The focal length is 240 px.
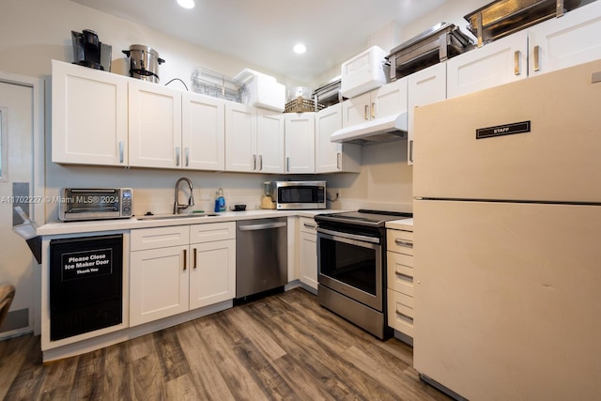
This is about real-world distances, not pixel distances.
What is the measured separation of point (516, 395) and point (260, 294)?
7.11 feet

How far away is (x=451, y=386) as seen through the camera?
130cm

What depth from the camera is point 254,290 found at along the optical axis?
254cm

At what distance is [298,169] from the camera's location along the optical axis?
317cm

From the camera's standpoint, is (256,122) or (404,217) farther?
(256,122)

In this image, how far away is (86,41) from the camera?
196 cm

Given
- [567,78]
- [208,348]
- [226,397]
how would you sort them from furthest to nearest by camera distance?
1. [208,348]
2. [226,397]
3. [567,78]

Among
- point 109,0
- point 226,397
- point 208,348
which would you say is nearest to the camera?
point 226,397

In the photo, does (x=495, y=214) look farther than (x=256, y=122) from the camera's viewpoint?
No

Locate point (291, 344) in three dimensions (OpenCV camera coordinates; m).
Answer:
(-0.07, 1.11, 1.86)

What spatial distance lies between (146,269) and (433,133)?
7.54 ft

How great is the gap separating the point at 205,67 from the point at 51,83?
1439 mm

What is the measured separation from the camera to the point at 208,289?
88.4 inches

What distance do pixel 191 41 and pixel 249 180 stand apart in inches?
68.4

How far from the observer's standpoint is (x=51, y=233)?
162 centimetres

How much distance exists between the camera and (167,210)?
261 centimetres

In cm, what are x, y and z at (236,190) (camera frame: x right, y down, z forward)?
(-84, -13, 312)

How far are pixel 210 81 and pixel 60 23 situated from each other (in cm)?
130

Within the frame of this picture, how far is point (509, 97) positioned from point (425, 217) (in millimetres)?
687

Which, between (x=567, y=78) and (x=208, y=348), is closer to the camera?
(x=567, y=78)

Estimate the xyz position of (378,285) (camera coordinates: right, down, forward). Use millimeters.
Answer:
(623, 671, 1904)

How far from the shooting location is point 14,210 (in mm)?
1962

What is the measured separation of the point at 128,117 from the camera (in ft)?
7.01
